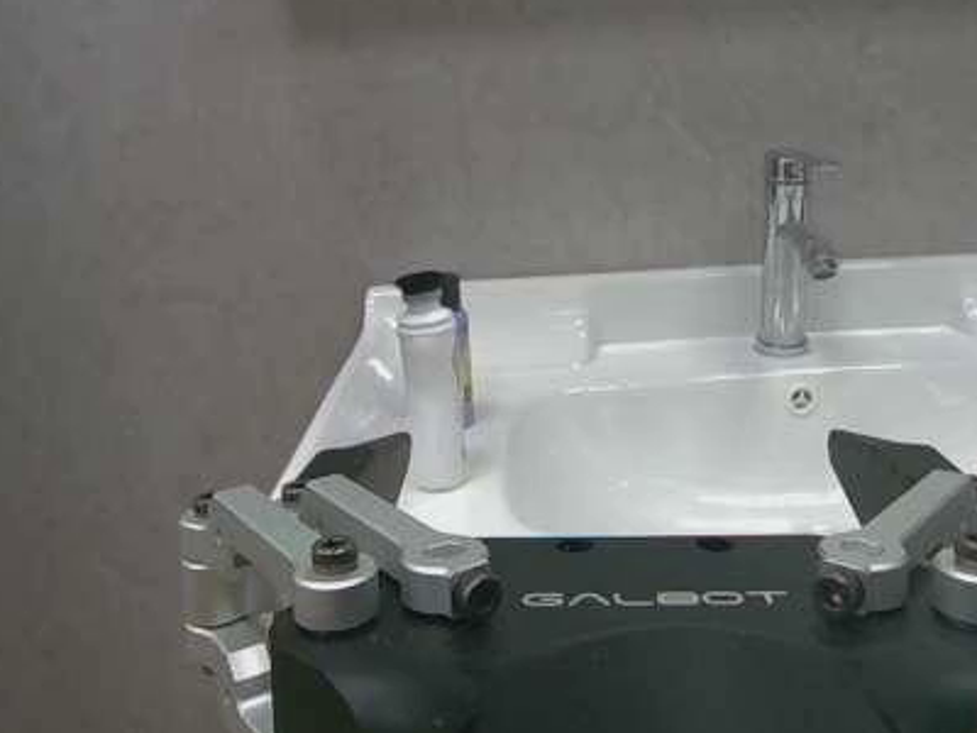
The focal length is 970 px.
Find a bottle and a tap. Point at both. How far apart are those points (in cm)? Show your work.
Bottle: pixel (435, 409), depth ~ 63.2 cm
Tap: pixel (799, 255), depth ~ 86.7 cm
Difference across the image ~ 30.9 cm
Depth difference = 86.7 - 63.2 = 23.5 cm
Straight-line distance = sqrt(difference across the image**2 + depth difference**2) = sqrt(30.9**2 + 23.5**2) = 38.8 cm
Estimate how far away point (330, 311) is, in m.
0.943
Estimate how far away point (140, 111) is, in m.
0.896
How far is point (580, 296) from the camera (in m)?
0.929
